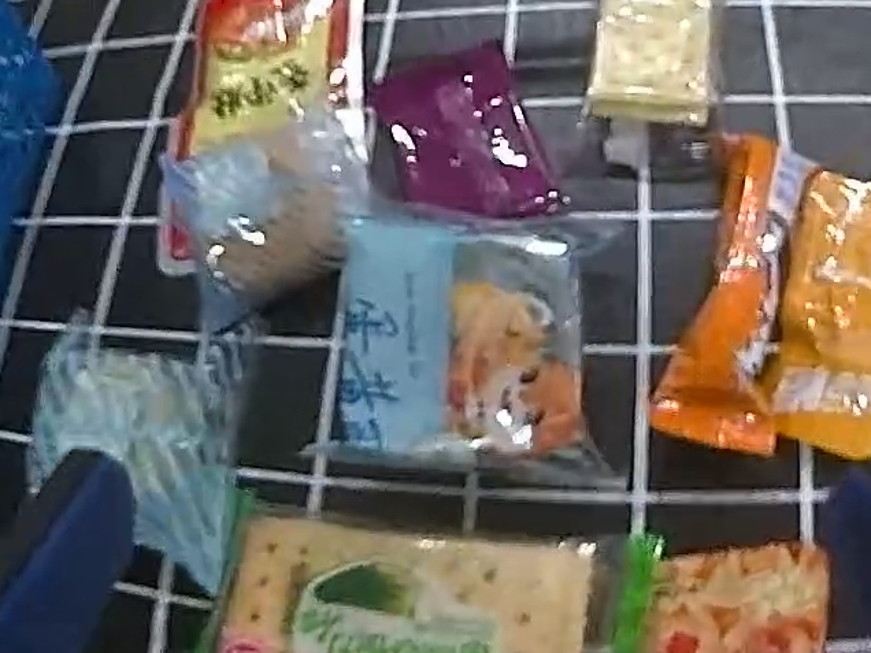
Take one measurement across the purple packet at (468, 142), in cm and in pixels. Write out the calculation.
Real span ≈ 5.0 cm
Edge pixels: (396, 166), (528, 123)
Apparent span = √((528 − 396)² + (166 − 123)²) = 139 px
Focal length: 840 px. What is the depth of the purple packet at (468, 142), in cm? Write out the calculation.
Depth = focal length × real span ÷ apparent span = 840 × 5.0 ÷ 139 = 30.2 cm
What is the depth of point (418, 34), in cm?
33.6
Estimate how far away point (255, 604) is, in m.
0.227
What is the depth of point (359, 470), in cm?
25.9
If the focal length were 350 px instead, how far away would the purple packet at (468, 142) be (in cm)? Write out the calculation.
Depth = focal length × real span ÷ apparent span = 350 × 5.0 ÷ 139 = 12.6 cm
